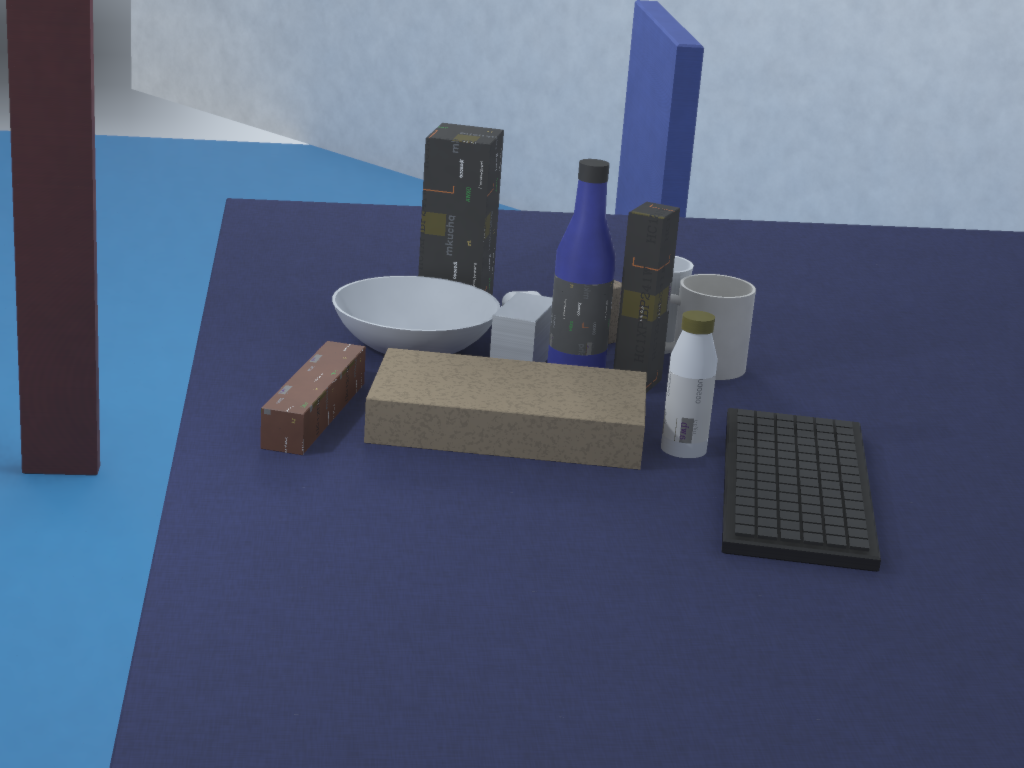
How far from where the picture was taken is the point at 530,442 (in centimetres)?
161.5

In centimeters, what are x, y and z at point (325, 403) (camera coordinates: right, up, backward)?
(-17.4, -1.8, -164.1)

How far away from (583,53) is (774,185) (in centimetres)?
77.0

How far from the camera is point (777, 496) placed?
1.550m

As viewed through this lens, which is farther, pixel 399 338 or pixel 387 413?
pixel 399 338

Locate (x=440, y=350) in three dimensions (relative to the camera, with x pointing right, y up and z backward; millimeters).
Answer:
(-73, 34, -1811)

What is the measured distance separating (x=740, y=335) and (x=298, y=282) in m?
0.535

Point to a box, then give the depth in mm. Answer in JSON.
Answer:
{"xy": [312, 398], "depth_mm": 1614}

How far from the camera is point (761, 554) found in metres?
1.463

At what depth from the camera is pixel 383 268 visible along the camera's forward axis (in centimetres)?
212.3

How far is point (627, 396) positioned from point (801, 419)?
0.182m

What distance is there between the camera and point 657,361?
5.933 feet

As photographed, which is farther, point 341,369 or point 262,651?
point 341,369

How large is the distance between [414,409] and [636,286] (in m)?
0.286

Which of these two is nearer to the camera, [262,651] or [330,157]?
[262,651]

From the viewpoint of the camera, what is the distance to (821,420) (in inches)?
67.59

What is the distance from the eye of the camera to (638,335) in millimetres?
1776

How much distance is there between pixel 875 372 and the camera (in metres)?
1.904
